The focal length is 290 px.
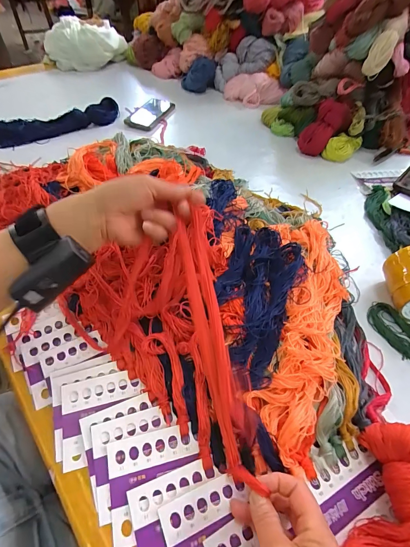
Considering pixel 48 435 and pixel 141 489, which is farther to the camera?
pixel 48 435

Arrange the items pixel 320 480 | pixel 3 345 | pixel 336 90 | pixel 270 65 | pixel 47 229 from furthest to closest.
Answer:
pixel 270 65 → pixel 336 90 → pixel 3 345 → pixel 320 480 → pixel 47 229

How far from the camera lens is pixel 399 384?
364 mm

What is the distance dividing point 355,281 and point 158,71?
947mm

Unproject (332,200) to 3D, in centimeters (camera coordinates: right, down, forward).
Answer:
(26.2, -15.0, 60.3)

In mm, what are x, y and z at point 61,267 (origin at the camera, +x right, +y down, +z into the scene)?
(-119, -5, 245)

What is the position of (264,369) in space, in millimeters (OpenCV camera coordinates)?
(69, 110, 336)

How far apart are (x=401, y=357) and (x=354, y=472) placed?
0.166 metres

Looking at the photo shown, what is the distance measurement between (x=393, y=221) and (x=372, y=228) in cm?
3.5

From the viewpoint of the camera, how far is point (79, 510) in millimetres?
276

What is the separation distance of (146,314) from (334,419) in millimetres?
241

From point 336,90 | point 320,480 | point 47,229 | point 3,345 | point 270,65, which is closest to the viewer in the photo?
point 47,229

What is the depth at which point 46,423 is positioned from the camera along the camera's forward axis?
0.319 meters

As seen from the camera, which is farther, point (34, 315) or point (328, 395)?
point (34, 315)

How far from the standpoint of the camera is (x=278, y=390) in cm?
32.7

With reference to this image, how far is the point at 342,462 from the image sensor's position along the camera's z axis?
305 mm

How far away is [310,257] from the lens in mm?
424

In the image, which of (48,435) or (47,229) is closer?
(47,229)

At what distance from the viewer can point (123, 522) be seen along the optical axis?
270mm

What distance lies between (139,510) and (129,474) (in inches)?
1.20

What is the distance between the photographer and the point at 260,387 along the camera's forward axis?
0.324m

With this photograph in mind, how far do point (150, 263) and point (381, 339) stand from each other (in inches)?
13.05

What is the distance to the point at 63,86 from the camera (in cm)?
97.6
